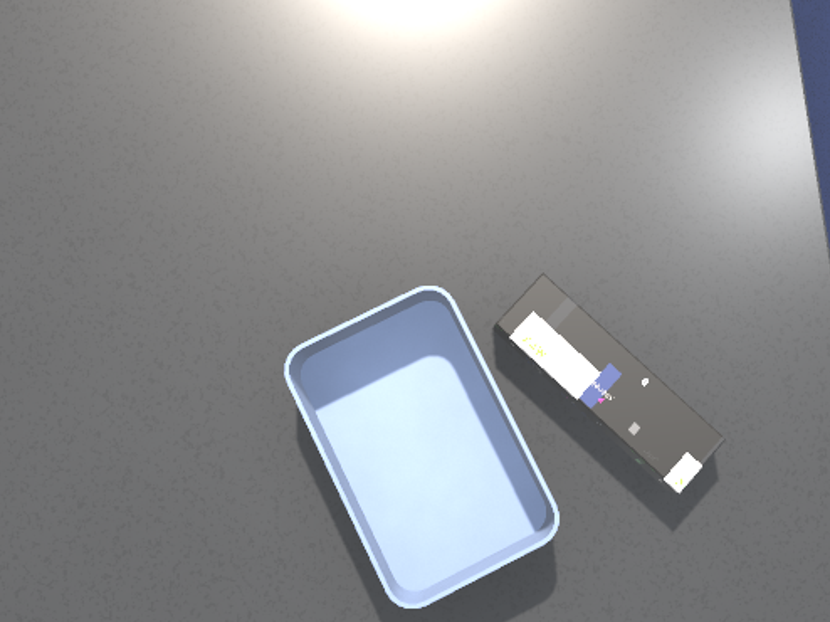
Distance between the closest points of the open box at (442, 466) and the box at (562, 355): 12 mm
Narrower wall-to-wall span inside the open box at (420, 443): 72 mm
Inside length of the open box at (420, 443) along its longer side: 113 mm
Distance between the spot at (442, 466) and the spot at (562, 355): 72 mm
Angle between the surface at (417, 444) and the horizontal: 0 deg
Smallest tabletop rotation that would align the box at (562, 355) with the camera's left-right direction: 43 deg
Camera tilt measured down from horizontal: 82 deg
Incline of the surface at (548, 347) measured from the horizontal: 0 deg
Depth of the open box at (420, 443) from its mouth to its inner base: 30 mm
